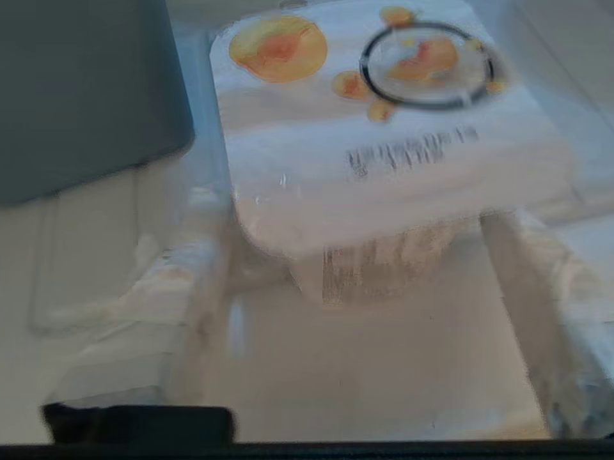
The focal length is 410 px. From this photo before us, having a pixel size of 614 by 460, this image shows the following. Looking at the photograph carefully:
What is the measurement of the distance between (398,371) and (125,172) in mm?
120

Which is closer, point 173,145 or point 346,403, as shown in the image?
point 346,403

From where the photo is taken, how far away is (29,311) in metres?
0.13

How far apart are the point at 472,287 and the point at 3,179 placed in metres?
0.17

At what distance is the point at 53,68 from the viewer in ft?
0.40

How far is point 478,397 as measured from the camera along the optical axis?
0.12 meters

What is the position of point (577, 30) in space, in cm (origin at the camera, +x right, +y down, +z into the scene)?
(12.8, -9.5, 18.9)

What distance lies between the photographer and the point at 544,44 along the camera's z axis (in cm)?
18.6

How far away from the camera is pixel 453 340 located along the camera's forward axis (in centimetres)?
12.6

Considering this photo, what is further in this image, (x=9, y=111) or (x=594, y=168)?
(x=594, y=168)

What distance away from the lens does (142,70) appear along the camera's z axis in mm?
136

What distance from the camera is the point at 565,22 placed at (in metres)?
0.19

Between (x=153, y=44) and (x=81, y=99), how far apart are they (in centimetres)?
2.9

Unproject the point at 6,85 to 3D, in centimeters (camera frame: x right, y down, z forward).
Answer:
(-8.7, -4.2, 12.2)

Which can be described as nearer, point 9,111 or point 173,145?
point 9,111

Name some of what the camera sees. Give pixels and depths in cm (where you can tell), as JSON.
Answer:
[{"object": "cup", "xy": [387, 127]}, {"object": "dark grey-blue container", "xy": [40, 95], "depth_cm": 12.8}]

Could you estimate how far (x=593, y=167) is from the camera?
153 millimetres
